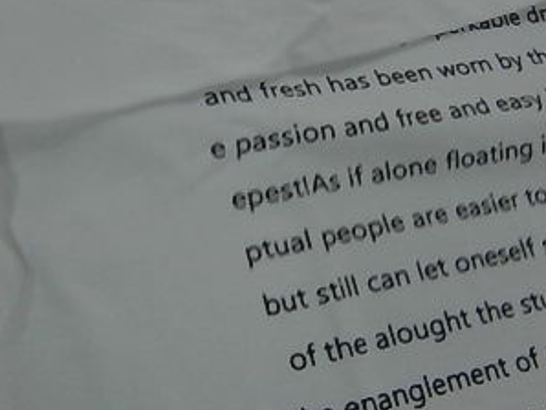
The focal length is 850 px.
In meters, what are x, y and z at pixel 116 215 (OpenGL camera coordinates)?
(-0.059, -0.004, -0.317)

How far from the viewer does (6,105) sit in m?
0.314

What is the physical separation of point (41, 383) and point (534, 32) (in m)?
0.273

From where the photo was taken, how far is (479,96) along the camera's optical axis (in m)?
0.386

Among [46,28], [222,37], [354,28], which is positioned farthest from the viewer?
[354,28]

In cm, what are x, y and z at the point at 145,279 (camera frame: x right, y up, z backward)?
(-4.7, -2.7, -31.5)

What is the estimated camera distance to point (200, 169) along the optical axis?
0.333 metres

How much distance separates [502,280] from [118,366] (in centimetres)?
16.4

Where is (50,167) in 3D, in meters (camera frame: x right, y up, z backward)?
(-0.083, 0.014, -0.313)

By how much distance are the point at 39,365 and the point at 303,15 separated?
18.1 cm

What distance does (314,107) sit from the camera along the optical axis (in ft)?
1.173

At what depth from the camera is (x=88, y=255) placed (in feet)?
1.014

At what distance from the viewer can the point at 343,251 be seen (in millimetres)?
343

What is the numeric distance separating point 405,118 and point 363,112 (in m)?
0.019

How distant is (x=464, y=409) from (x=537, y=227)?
0.088m

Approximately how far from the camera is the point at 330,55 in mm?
368

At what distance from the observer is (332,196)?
349 millimetres

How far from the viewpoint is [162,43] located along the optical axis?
13.45 inches

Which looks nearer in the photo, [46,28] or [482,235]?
[46,28]

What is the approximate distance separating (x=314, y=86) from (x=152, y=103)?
0.234 ft

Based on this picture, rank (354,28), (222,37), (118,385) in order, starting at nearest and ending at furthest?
(118,385) → (222,37) → (354,28)

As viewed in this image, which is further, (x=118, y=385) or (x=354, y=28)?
(x=354, y=28)

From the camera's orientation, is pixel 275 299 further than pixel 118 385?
Yes
